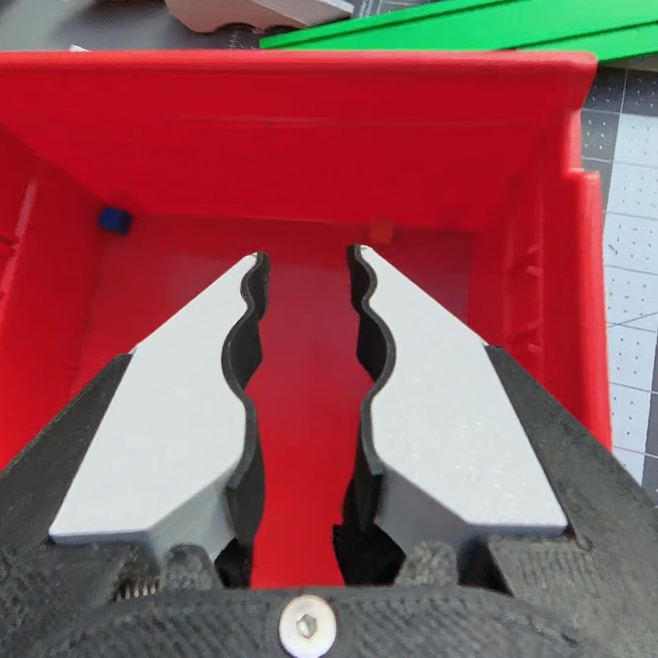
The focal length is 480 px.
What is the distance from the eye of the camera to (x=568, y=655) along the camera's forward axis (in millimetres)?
51

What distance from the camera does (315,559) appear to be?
0.21 m

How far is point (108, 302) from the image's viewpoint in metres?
0.24

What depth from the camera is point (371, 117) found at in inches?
6.02

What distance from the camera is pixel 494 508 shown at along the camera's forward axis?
68 millimetres

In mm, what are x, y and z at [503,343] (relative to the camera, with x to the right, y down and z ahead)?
(58, 4, 164)

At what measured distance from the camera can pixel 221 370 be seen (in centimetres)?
9.0

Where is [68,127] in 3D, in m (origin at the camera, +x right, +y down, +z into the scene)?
(-0.101, -0.079, 0.176)

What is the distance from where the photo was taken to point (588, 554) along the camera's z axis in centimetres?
6.4

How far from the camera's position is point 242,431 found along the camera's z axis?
78mm

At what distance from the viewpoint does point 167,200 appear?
8.92 inches
